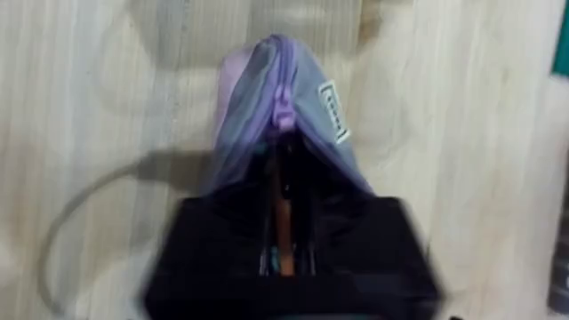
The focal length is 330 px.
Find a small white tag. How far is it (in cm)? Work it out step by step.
Position in the image: (326, 89)
Endpoints: (324, 83), (343, 141)
Size in pixels = √((343 - 324)² + (141 - 83)²) = 61 px
True size ≈ 4.2 cm
Distance = focal length × true size / size in pixels = 330 × 4.2 / 61 = 22.7 cm
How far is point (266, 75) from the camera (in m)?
0.20
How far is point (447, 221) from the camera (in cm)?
29.5
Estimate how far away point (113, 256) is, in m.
0.25
